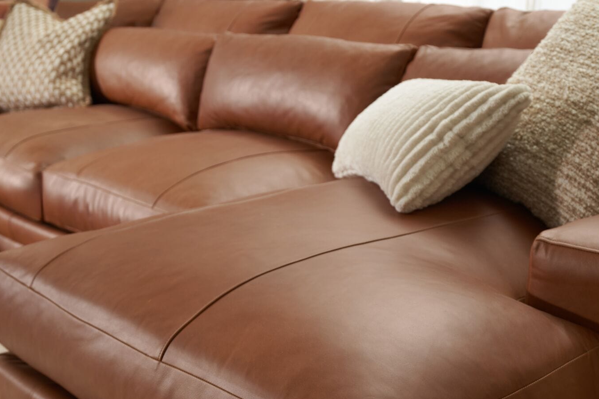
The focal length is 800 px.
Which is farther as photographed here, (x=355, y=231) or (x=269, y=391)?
(x=355, y=231)

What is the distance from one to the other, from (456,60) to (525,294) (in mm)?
847

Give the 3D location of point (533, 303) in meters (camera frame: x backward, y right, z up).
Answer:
(-1.09, 0.32, -0.14)

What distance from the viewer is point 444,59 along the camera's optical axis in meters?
1.90

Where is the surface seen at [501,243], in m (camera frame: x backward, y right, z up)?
(-1.28, 0.32, -0.07)

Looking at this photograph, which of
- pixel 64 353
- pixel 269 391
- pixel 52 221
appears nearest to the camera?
pixel 269 391

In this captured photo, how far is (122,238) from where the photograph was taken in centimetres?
128

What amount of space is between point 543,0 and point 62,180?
1976mm

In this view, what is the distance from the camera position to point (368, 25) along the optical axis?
2.32 meters

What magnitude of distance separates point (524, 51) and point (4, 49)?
1.94 meters

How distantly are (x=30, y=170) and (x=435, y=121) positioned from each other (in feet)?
4.12

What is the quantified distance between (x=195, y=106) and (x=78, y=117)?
0.39 metres

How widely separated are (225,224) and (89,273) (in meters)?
0.24

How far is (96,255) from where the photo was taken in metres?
1.23

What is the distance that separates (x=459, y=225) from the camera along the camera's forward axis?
4.35 feet

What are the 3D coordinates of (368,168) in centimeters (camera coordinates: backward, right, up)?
(-156, 13, 6)

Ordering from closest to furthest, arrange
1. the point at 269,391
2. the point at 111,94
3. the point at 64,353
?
1. the point at 269,391
2. the point at 64,353
3. the point at 111,94

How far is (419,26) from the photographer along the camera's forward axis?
2.20 metres

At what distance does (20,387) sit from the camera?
1.24 metres

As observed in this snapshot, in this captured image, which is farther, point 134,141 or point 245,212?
point 134,141

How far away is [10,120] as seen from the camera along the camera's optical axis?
2.56 m

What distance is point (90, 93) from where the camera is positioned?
289 cm

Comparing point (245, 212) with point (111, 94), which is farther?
point (111, 94)
